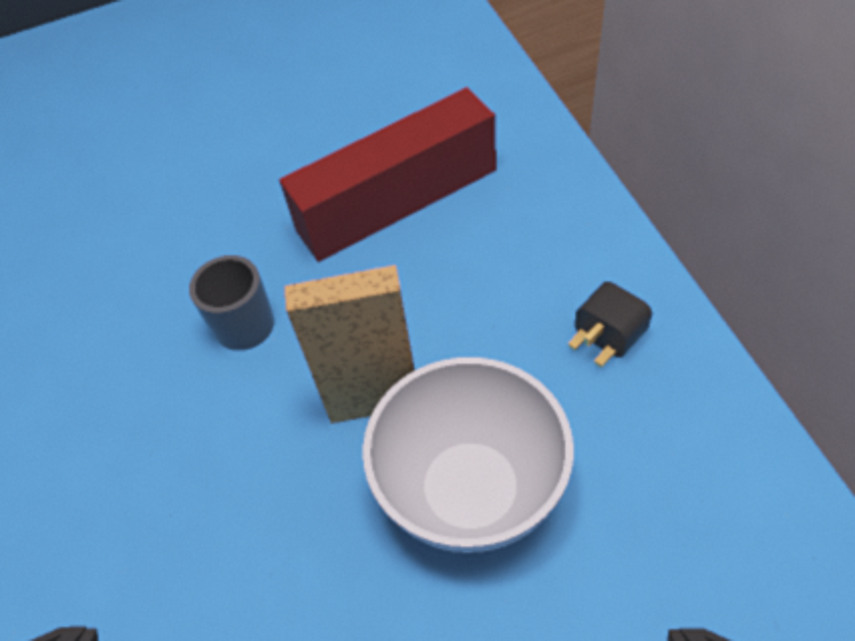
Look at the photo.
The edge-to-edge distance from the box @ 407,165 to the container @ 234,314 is 0.05 metres.
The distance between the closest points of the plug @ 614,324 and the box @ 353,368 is 0.11 metres.
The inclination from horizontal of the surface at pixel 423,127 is 0°.
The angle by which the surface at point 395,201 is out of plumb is 0°.
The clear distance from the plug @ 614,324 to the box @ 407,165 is 0.15 metres.
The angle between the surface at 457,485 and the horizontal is 0°.
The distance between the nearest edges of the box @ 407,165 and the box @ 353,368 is 0.13 metres.
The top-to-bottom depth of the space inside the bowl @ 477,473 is 0.06 metres.
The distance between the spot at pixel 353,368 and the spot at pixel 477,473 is 0.11 metres.
